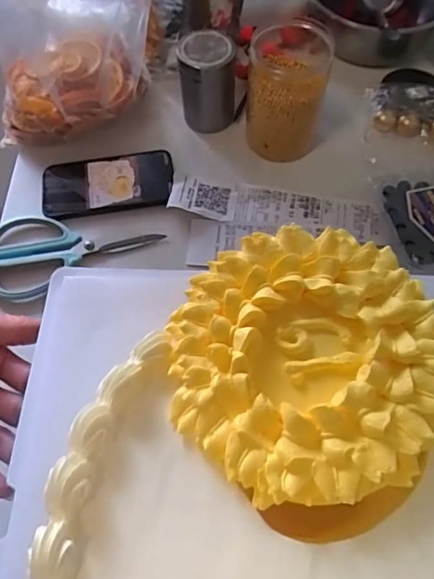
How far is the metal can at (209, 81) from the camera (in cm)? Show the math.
Edges: (206, 29), (206, 133)
True span: about 12.2 cm
Span in pixels = 133 - 29 = 104 px
Focal length: about 500 px
Depth = focal length * true span / span in pixels = 500 * 12.2 / 104 = 58.7 cm
